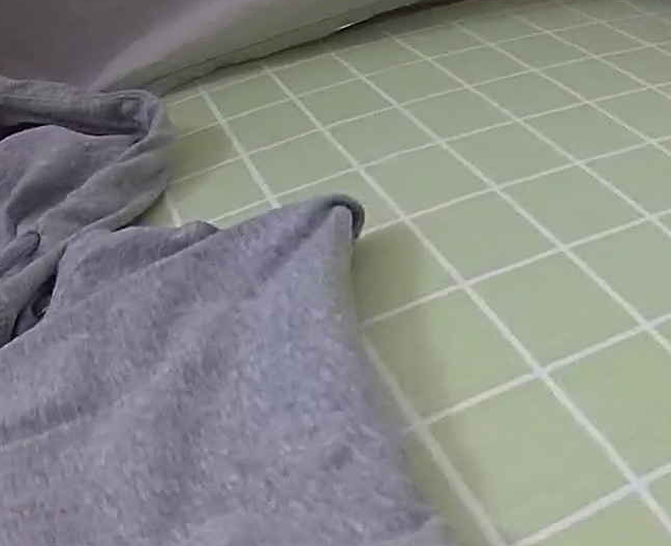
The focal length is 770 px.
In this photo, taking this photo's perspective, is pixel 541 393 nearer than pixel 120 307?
Yes

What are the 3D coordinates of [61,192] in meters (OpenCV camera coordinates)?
(-0.122, -0.039, 0.328)

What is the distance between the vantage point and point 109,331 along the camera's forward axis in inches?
9.36

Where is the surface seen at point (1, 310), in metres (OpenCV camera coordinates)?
(-0.115, 0.008, 0.248)

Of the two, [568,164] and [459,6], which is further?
[459,6]

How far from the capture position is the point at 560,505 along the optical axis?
0.176 metres

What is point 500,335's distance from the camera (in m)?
0.229

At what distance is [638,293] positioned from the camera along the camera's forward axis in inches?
9.20

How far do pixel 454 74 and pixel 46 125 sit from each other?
206 mm

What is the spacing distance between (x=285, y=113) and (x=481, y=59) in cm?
10.8

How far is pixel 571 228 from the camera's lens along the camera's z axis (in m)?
0.268

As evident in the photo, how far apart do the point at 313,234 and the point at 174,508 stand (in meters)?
0.100

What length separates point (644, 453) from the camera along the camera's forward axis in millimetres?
184

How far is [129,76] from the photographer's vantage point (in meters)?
0.421

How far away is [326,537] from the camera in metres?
0.161

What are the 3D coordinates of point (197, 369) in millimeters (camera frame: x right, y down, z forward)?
(-39, 26, 215)

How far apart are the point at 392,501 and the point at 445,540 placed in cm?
1.7

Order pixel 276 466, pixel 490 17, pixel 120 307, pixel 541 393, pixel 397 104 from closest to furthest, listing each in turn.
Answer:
pixel 276 466
pixel 541 393
pixel 120 307
pixel 397 104
pixel 490 17

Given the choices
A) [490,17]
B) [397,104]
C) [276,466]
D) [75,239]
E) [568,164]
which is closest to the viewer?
[276,466]

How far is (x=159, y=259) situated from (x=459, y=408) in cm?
11.9

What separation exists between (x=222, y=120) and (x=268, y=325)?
0.207 metres

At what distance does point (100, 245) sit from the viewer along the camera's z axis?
0.266 metres
